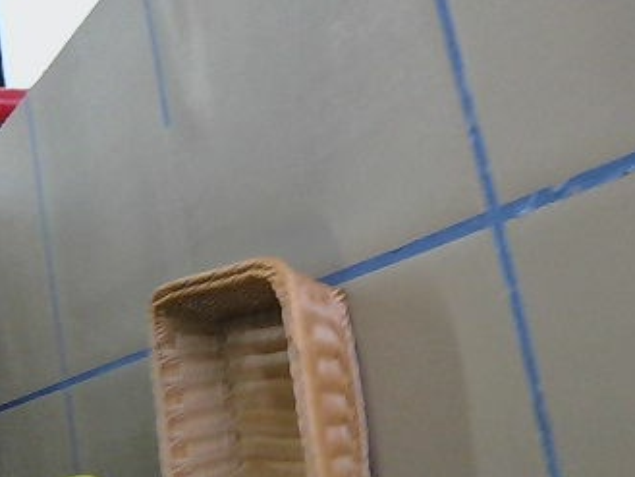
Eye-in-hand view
Query: Is pixel [80, 464] nearer the camera than pixel [531, 248] is? True or false?
Result: False
Query: Is it pixel [481, 373] or pixel [350, 197] that's farther from the camera?
Result: It would be pixel [350, 197].
Query: Compute the depth of pixel [441, 236] in camera coordinates. Answer in m.
Result: About 0.580m from the camera.
Query: How far back from the lens is pixel [524, 39]? Answer in m.
Result: It's 0.511m away.
Query: Let me check the distance from pixel [524, 39] to pixel [481, 373]. Answer in m.
Result: approx 0.206m
